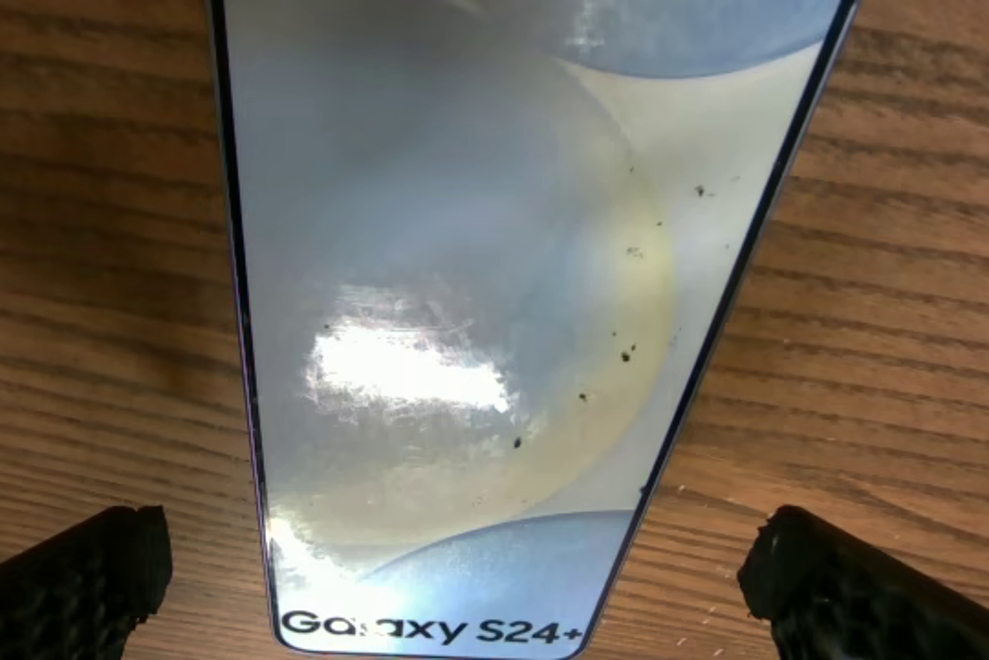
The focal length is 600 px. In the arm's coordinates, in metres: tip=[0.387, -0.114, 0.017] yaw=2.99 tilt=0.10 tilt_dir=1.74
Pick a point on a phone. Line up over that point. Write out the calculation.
Phone: at (508, 158)
Going straight down, the gripper lands at: (426, 467)
Offset right in the image ≈ 0.011 m
Offset up in the image ≈ 0.056 m
Image right, in the arm's axes = (cos(yaw), sin(yaw)) = (cos(2.99), sin(2.99)) = (-0.989, 0.151)
Image up, in the arm's axes = (-sin(yaw), cos(yaw)) = (-0.151, -0.989)
Move = offset right × image right + offset up × image up = 0.011 × (-0.989, 0.151) + 0.056 × (-0.151, -0.989) = (-0.019, -0.054) m
Target = tip + move = (0.387, -0.114) + (-0.019, -0.054) = (0.368, -0.168) m
Length of the move = √((-0.019)² + (-0.054)²) = 0.057 m
Lined up before moving (within 0.02 m)? 0.057 ≥ 0.02, so no
